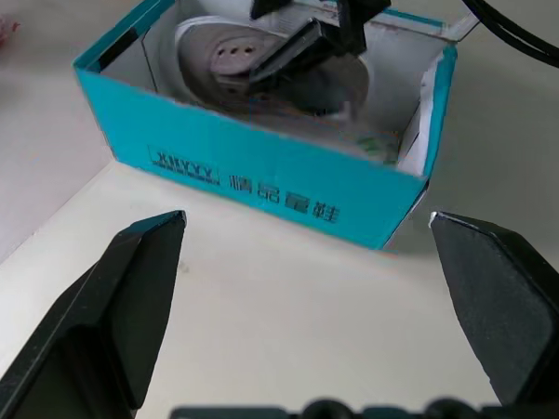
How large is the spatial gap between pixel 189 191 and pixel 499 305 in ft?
0.783

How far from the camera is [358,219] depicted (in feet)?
0.764

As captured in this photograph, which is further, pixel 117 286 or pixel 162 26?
pixel 162 26

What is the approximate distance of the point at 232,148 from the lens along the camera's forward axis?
220 mm

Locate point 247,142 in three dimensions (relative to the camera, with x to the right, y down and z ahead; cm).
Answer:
(-1.9, -3.9, 21.1)

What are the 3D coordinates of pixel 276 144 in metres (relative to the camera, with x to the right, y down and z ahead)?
(-0.002, -0.037, 0.204)

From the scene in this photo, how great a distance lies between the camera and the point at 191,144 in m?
0.233

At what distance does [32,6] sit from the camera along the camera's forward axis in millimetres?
405

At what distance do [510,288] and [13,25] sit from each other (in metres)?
0.509

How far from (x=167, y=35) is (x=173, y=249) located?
0.246m

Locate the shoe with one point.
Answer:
[223,53]

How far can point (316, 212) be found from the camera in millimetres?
244

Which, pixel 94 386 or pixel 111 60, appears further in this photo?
pixel 111 60

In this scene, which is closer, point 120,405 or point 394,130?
point 120,405

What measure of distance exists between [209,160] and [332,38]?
0.350 feet

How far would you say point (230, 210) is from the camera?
27.3 centimetres

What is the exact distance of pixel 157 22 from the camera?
0.270 meters

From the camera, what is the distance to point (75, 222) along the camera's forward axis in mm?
273
